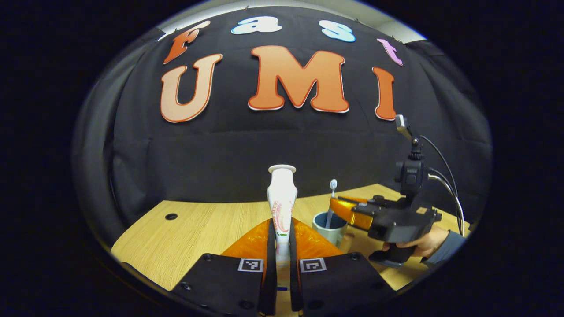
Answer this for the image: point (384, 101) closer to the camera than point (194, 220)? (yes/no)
No

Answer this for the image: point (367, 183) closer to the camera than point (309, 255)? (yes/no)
No

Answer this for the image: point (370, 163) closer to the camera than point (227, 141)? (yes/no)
No

